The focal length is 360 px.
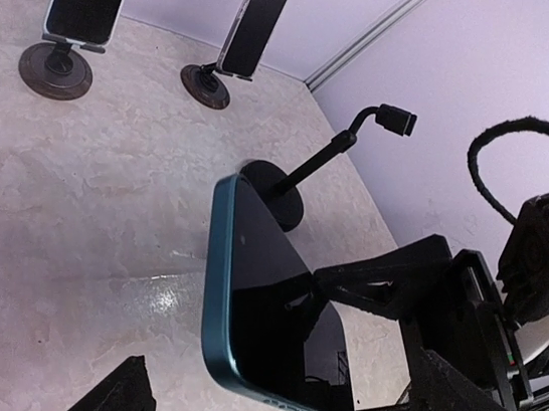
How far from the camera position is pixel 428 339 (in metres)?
0.186

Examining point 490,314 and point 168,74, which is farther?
point 168,74

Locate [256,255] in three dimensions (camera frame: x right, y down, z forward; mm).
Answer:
(-5, 16, 109)

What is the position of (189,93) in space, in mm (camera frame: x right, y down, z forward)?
(-126, -165, 501)

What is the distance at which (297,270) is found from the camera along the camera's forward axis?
0.147 meters

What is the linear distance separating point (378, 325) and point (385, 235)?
255 millimetres

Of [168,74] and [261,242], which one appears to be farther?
[168,74]

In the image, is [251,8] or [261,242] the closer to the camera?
[261,242]

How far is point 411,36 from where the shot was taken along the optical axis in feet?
2.590

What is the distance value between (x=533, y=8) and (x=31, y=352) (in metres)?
1.041

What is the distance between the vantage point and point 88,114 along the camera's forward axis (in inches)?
13.54

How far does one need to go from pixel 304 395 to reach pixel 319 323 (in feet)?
0.162

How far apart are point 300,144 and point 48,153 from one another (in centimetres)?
47.4

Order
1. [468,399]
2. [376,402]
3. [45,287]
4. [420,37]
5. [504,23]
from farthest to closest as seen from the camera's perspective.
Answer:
[420,37]
[504,23]
[376,402]
[45,287]
[468,399]

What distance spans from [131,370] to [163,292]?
23.4 cm

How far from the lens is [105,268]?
27.8 centimetres

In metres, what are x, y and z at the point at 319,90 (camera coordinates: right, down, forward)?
(0.126, -0.323, 0.963)

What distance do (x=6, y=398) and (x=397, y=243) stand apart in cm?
83.5

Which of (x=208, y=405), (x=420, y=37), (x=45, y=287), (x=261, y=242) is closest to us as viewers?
(x=261, y=242)

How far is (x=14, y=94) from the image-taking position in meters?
0.280

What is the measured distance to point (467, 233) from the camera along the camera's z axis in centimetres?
73.9

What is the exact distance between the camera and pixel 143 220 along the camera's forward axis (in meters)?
0.333

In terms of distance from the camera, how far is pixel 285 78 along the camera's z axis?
0.811 meters
